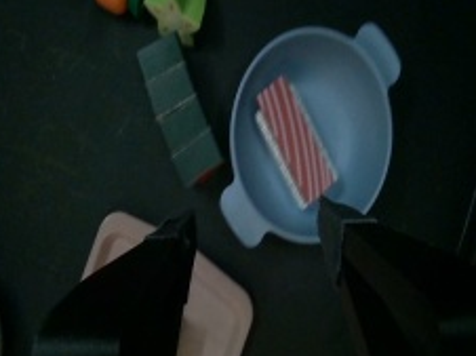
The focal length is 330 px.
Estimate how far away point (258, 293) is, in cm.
29.8
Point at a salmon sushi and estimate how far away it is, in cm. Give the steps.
Position in the image: (295, 137)
Edges: (272, 152), (314, 131)
Span in pixels = sqrt((314 - 272)^2 + (152 - 131)^2) = 47 px
Real span: about 3.5 cm
Depth = focal length * real span / span in pixels = 330 * 3.5 / 47 = 24.6 cm
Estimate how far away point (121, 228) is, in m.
0.291
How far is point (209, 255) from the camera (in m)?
0.299
